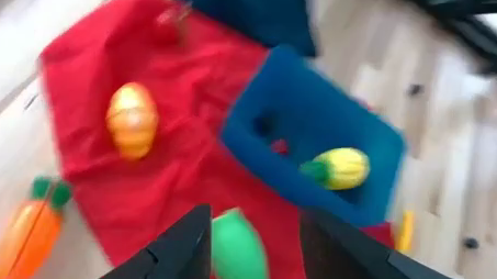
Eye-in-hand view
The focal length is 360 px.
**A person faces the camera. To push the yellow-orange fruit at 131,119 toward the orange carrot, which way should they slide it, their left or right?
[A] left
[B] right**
B

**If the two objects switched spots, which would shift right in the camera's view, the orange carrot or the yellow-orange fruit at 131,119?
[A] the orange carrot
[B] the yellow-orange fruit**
A

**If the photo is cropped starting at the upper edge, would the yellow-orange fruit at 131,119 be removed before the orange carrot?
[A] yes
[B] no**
A

